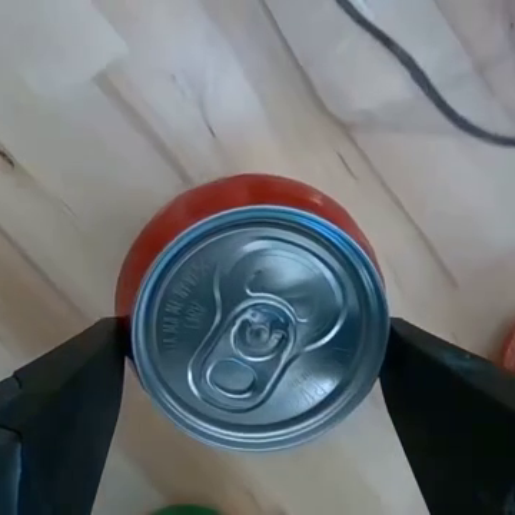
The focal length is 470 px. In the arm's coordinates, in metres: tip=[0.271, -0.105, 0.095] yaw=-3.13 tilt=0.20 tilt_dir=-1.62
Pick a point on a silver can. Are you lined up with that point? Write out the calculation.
Silver can: at (259, 322)
Where the gripper would land: (246, 338)
Error right in the image ~ 0.001 m
Error up in the image ~ 0.008 m
Image right, in the arm's axes = (cos(yaw), sin(yaw)) = (cos(-3.13), sin(-3.13)) = (-1.000, -0.012)
Image up, in the arm's axes = (-sin(yaw), cos(yaw)) = (0.012, -1.000)
Move = error right * image right + error up * image up = 0.001 * (-1.000, -0.012) + 0.008 * (0.012, -1.000) = (-0.001, -0.008) m
Target = tip + move = (0.271, -0.105) + (-0.001, -0.008) = (0.270, -0.113) m
Length of the move = sqrt((-0.001)**2 + (-0.008)**2) = 0.008 m
Lined up (within 0.02 m)? 0.008 < 0.02, so yes
